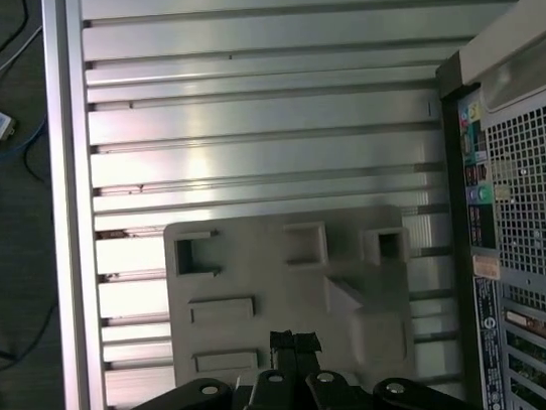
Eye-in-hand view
### Distance of the grey holder plate at (280,288) from the lens?
1: 36 mm
2: 360 mm
3: 167 mm
4: 78 mm
2

### How far are the grey holder plate at (280,288) and the surface at (165,285) from each other?
1: 155 mm
2: 70 mm
3: 104 mm
4: 47 mm
3

### Tell me the distance between the camera and the surface at (88,285).
1: 361 mm
2: 1197 mm
3: 657 mm
1

### Say how far the surface at (88,285) is from the surface at (481,53).
1: 261 mm
2: 181 mm
3: 378 mm
3

